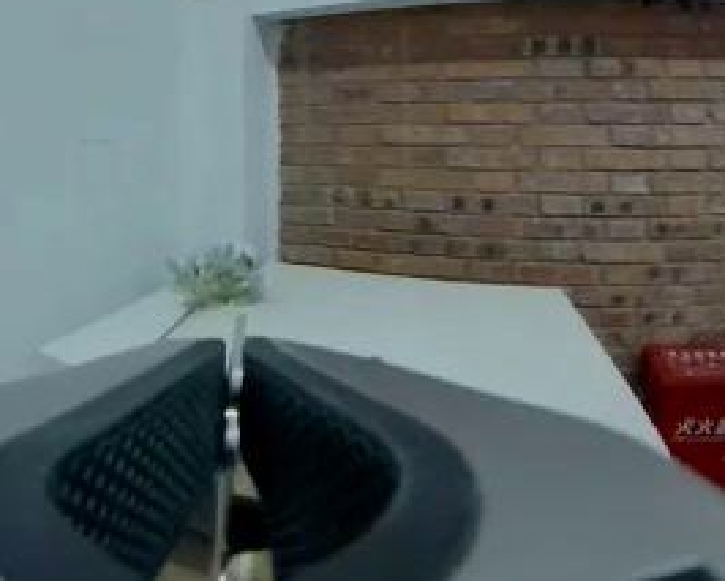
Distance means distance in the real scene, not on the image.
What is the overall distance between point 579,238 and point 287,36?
998 millimetres

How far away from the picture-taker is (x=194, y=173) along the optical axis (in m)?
0.98

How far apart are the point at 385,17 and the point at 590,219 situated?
30.62 inches

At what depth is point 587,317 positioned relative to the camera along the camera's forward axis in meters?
1.20

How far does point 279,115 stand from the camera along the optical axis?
1.13 m

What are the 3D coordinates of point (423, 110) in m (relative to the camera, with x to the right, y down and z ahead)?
(0.187, -0.470, 1.078)

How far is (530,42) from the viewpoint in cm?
98.3

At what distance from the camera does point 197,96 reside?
3.014ft

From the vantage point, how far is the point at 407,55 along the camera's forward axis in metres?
1.03

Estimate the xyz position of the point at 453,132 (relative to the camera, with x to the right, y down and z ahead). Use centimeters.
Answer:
(26.2, -40.5, 108.9)

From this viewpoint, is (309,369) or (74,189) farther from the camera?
(74,189)

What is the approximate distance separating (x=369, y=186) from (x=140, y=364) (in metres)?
1.12

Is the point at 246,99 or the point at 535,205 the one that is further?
the point at 535,205

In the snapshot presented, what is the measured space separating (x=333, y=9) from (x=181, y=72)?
1.456 ft

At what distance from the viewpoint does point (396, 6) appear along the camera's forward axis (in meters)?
0.91

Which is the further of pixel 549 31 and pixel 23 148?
pixel 549 31

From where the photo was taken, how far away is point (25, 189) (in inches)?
19.78
